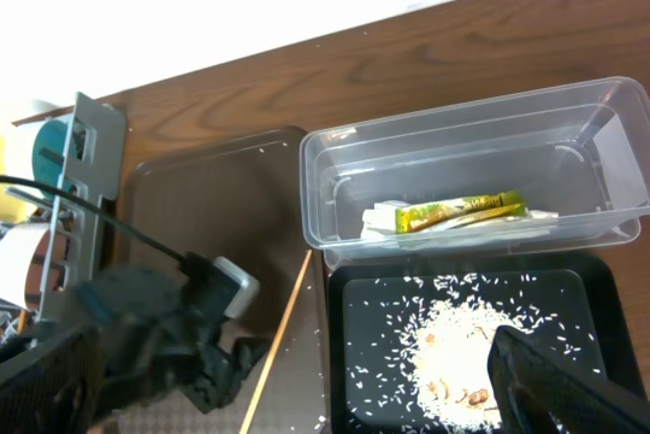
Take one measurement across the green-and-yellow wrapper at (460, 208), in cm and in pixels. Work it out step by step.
True size ≈ 13.1 cm
Opposite edges: (395, 222), (520, 197)
Apparent size = √((520 − 395)² + (222 − 197)²) = 127 px
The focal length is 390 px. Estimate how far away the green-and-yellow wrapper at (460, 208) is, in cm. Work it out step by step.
Depth = focal length × true size / apparent size = 390 × 13.1 / 127 = 40.2 cm
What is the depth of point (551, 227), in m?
0.36
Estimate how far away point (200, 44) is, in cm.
60.8
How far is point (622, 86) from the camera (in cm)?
35.6
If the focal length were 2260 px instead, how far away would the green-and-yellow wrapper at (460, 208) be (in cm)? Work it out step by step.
Depth = focal length × true size / apparent size = 2260 × 13.1 / 127 = 233.1 cm
